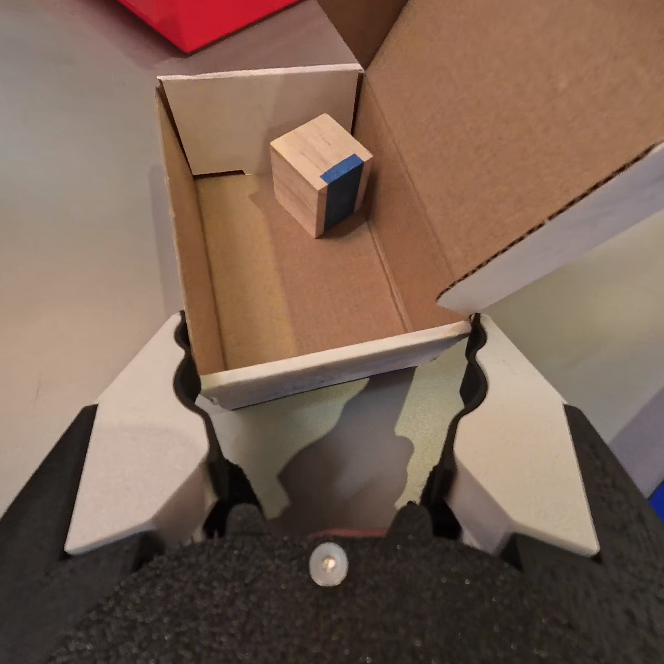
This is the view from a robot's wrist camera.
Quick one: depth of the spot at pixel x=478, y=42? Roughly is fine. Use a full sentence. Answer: The range from the camera to the spot at pixel x=478, y=42 is 12 centimeters.
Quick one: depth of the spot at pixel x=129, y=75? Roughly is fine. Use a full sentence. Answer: The range from the camera to the spot at pixel x=129, y=75 is 23 centimeters.
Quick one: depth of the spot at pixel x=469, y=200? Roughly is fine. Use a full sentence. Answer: The range from the camera to the spot at pixel x=469, y=200 is 13 centimeters.
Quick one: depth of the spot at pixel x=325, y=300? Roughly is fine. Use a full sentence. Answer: The range from the camera to the spot at pixel x=325, y=300 is 18 centimeters.
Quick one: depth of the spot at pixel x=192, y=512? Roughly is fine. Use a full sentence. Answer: The range from the camera to the spot at pixel x=192, y=512 is 7 centimeters.
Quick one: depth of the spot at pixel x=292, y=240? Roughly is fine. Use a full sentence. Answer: The range from the camera to the spot at pixel x=292, y=240 is 20 centimeters.
